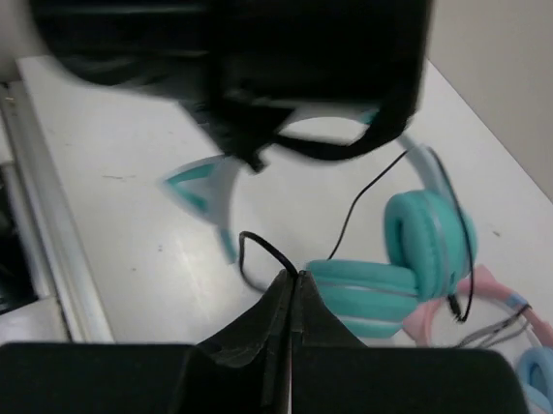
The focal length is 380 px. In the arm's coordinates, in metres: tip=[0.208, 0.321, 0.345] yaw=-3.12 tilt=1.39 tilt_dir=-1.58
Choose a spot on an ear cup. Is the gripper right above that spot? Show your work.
Ear cup: pixel (423, 231)
Spot straight below the gripper: (254, 385)
Error right in the picture ≈ 0.104 m
Error up in the picture ≈ 0.078 m
Picture right, in the arm's axes = (cos(yaw), sin(yaw)) = (cos(-3.12), sin(-3.12)) = (-1.000, -0.022)
Picture up, in the arm's axes = (-sin(yaw), cos(yaw)) = (0.022, -1.000)
Move = error right × picture right + error up × picture up = 0.104 × (-1.000, -0.022) + 0.078 × (0.022, -1.000) = (-0.102, -0.080) m
New position = tip + move = (0.208, 0.321) + (-0.102, -0.080) = (0.106, 0.241) m
Length of the move = √((-0.102)² + (-0.080)²) = 0.130 m
Lined up (within 0.02 m)? 0.130 ≥ 0.02, so no
